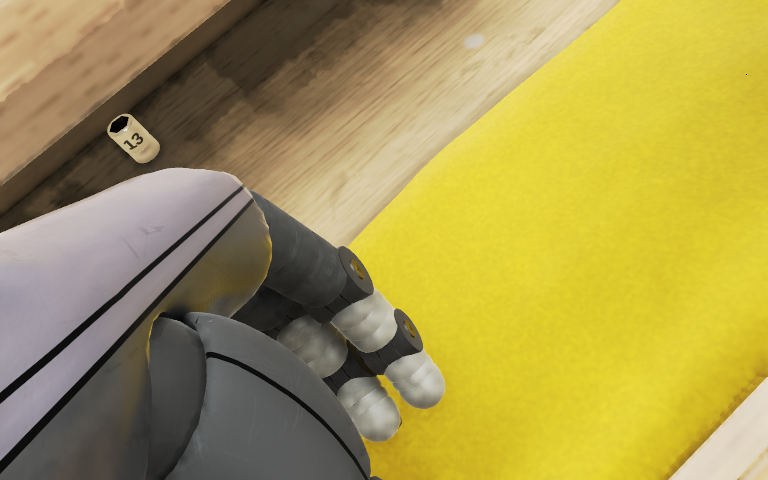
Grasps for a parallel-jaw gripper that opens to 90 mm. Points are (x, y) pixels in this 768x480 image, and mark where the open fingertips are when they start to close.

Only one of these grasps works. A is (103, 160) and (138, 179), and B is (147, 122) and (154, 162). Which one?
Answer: B

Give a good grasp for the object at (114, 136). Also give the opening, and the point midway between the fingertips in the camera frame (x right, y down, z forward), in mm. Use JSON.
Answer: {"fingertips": [[118, 168], [166, 125]], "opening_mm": 41, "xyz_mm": [-156, -60, 389]}

